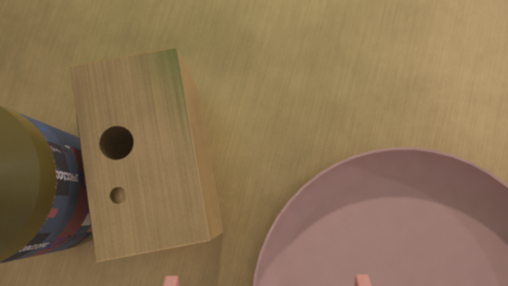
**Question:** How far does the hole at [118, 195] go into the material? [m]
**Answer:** 0.006 m

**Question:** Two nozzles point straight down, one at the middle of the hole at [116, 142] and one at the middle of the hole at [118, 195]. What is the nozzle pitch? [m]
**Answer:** 0.023 m

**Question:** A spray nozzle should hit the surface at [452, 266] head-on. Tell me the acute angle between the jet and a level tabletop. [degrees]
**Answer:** 90°

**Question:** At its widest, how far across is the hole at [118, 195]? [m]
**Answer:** 0.007 m

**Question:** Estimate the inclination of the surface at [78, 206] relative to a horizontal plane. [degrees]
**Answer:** 90°

